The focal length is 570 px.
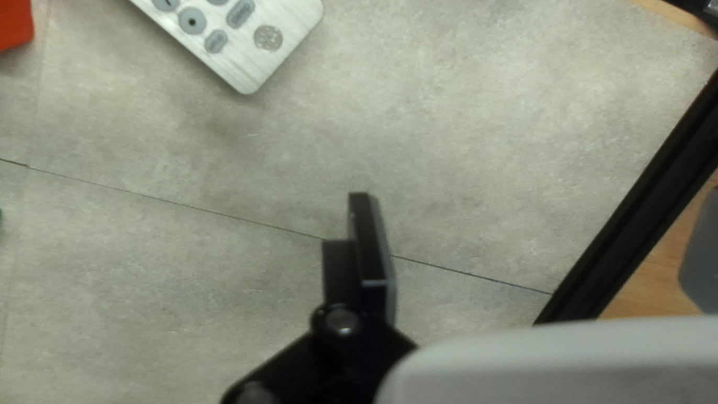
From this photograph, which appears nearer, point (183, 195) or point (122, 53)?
point (122, 53)

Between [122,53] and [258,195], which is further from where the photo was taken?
[258,195]

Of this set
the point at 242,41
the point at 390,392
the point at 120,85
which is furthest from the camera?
the point at 120,85

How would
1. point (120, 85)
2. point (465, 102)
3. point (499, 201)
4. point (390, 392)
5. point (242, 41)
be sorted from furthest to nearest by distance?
point (499, 201)
point (465, 102)
point (120, 85)
point (242, 41)
point (390, 392)

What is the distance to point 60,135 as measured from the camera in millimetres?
244

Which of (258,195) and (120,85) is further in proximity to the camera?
(258,195)

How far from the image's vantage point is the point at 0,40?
0.659 feet

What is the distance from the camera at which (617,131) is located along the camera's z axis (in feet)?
0.945

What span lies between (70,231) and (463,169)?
0.196 metres

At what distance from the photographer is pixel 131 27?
0.225 meters

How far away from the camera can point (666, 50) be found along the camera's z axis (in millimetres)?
267

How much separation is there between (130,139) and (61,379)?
0.536 ft

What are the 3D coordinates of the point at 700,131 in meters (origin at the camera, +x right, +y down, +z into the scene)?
(0.164, -0.034, 0.280)

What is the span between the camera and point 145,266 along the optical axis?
0.942 feet

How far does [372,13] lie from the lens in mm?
238

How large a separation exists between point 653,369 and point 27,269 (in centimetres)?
28.8

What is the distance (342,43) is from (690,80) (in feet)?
0.556

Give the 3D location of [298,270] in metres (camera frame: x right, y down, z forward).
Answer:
(-0.033, 0.037, 0.305)

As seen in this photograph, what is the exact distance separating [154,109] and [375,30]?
0.102 metres

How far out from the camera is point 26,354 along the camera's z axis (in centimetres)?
30.5

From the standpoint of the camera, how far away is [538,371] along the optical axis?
78mm

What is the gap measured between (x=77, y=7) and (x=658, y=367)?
0.229m

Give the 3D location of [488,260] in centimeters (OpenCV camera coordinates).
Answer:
(7.3, 3.3, 32.2)
